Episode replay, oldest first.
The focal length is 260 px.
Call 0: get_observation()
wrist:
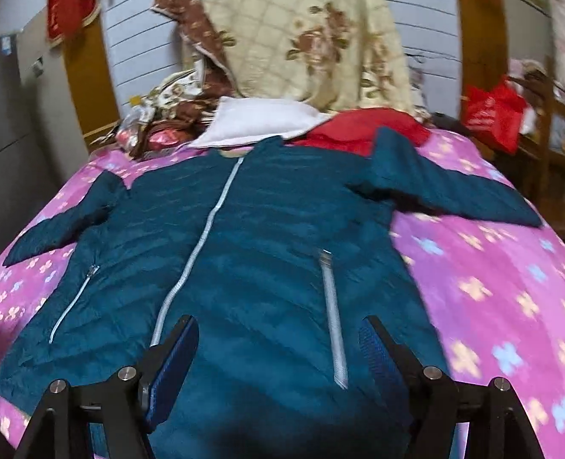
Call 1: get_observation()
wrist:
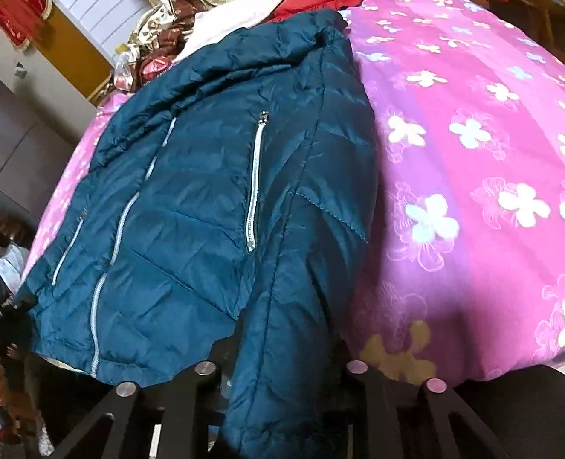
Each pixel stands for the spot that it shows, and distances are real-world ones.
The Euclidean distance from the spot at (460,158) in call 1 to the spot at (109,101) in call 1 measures 133.5cm.
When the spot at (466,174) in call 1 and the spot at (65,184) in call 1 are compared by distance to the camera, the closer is the spot at (466,174) in call 1.
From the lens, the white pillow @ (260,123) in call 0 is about 78.4cm away.
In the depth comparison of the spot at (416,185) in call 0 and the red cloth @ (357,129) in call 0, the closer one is the spot at (416,185) in call 0.
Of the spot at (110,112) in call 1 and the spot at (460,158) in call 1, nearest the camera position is the spot at (460,158) in call 1.
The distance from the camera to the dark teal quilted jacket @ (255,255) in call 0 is 34.7cm.
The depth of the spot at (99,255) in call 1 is 26.2cm.
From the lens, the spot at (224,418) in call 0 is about 18.4cm away.
